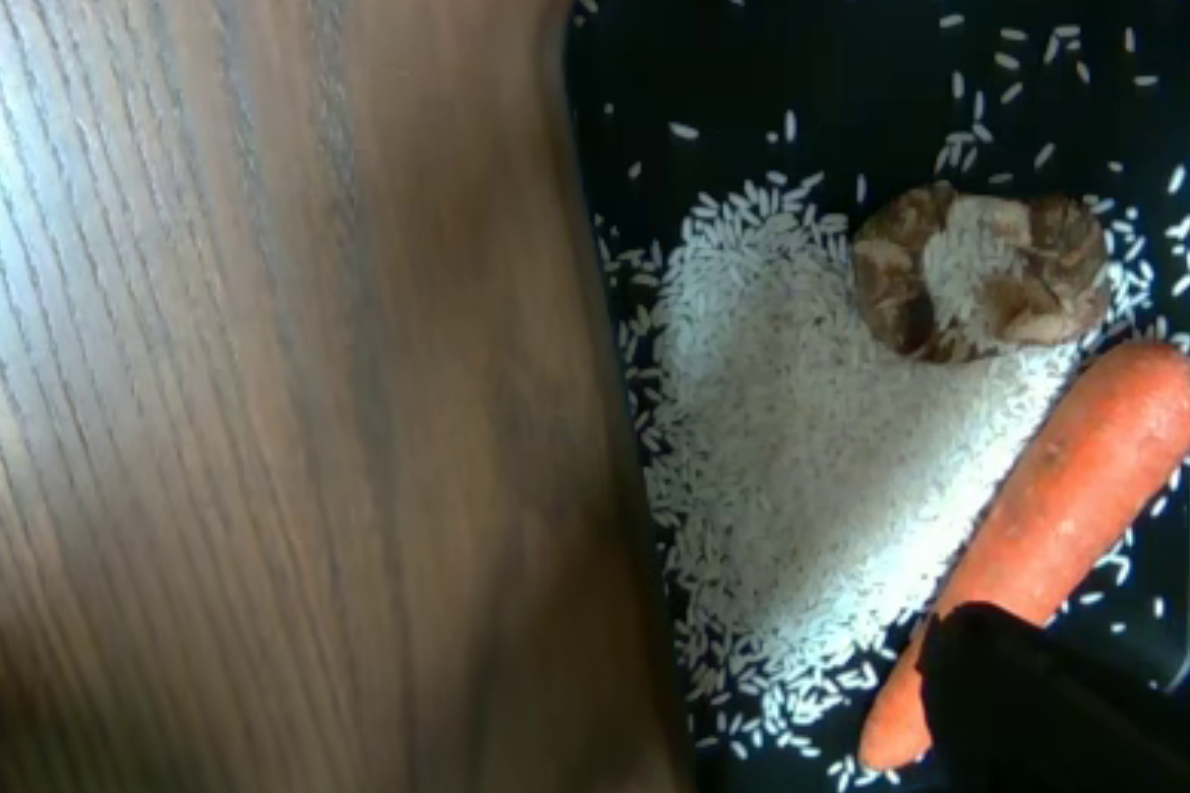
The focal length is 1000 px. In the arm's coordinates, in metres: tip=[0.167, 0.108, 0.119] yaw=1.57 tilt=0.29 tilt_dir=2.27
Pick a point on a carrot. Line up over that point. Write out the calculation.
Carrot: pixel (1127, 425)
Spot straight below the gripper: (322, 306)
Gap right in the picture ≈ 0.191 m
Gap up in the picture ≈ -0.032 m
Picture right, in the arm's axes = (cos(yaw), sin(yaw)) = (cos(1.57), sin(1.57)) = (0.001, 1.000)
Picture up, in the arm's axes = (-sin(yaw), cos(yaw)) = (-1.000, 0.001)
Move = gap right × picture right + gap up × picture up = 0.191 × (0.001, 1.000) + (-0.032) × (-1.000, 0.001) = (0.032, 0.191) m
Target = tip + move = (0.167, 0.108) + (0.032, 0.191) = (0.199, 0.299) m
Distance to move = √(0.032² + 0.191²) = 0.194 m
Lined up already (within 0.02 m)? 0.194 ≥ 0.02, so no
